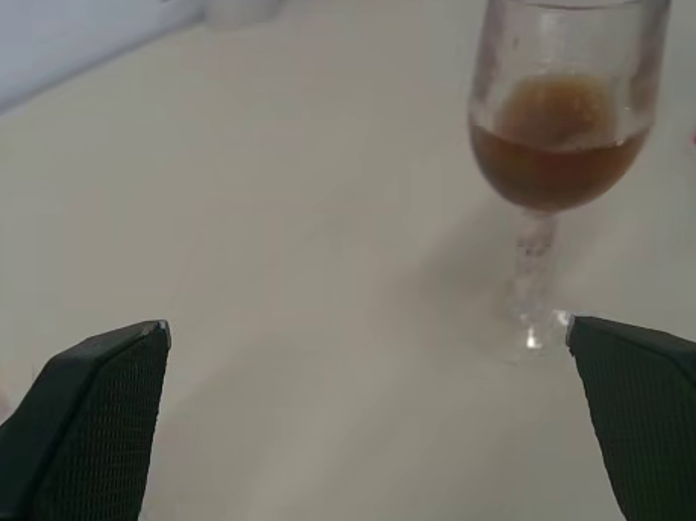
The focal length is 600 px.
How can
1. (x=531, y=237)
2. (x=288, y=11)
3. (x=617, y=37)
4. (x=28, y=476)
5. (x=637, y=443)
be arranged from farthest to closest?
(x=288, y=11)
(x=531, y=237)
(x=617, y=37)
(x=637, y=443)
(x=28, y=476)

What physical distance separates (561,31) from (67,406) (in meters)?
0.184

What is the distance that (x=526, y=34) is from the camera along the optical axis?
199 millimetres

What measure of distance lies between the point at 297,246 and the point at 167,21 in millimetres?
492

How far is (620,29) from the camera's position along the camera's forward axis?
0.194 m

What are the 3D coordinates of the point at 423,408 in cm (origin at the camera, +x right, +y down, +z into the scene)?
(3.6, 7.1, 29.0)

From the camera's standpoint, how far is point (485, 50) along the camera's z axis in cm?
21.6

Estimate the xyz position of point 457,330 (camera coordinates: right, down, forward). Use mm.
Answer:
(58, 38, 323)

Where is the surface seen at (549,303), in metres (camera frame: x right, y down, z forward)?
(0.108, 0.023, 0.329)

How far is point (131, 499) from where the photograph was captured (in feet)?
0.260

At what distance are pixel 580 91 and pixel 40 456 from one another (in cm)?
19.4

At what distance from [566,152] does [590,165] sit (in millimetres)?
11

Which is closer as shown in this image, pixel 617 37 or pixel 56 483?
pixel 56 483

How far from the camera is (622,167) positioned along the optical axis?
22.6cm

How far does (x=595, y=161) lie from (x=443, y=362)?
132 millimetres

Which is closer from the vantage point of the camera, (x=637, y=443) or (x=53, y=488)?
(x=53, y=488)

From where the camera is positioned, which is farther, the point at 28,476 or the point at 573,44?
the point at 573,44

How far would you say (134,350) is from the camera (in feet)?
0.279

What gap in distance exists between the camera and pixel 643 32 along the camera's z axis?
197 millimetres

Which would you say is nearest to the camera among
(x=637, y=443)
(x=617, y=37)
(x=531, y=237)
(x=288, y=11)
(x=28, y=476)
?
(x=28, y=476)

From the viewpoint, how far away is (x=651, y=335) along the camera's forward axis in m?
0.088

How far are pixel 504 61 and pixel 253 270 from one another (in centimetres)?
21.5

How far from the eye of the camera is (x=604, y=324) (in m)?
0.099
